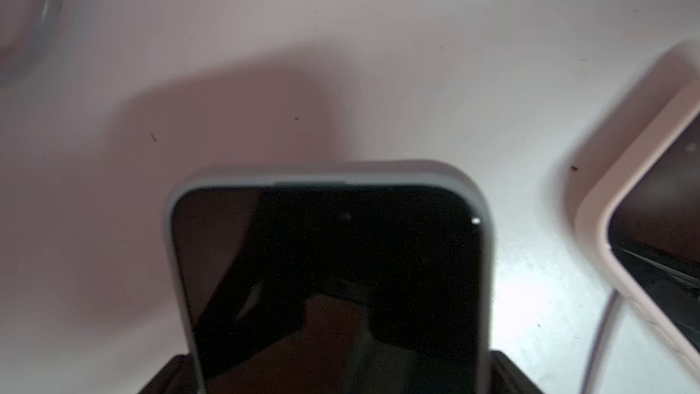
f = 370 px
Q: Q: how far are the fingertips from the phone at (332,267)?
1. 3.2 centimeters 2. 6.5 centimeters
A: 1
